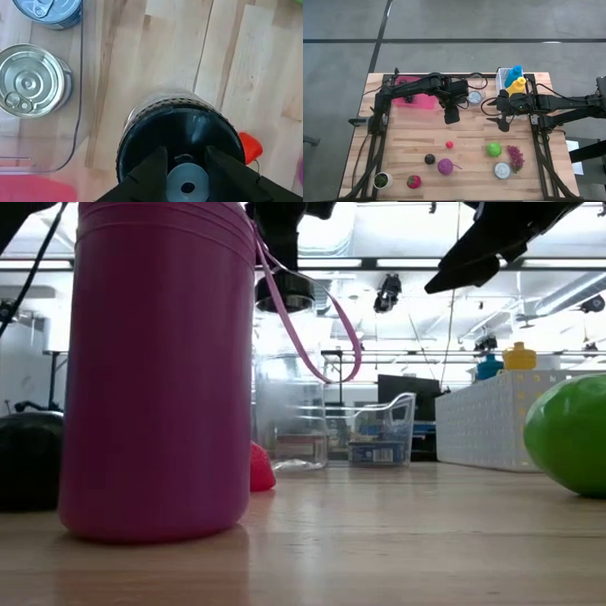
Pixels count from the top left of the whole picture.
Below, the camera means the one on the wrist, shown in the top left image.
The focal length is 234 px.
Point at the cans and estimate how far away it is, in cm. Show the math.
Pixel: (29, 81)
Opposite edges: (8, 112), (48, 51)
Apparent span = sqrt((48 - 8)**2 + (112 - 51)**2) = 73 px
Actual span ~ 8.6 cm
Depth = focal length * actual span / apparent span = 234 * 8.6 / 73 = 27.6 cm
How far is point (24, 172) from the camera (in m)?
0.226
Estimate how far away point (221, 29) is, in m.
0.320
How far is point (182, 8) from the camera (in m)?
0.314
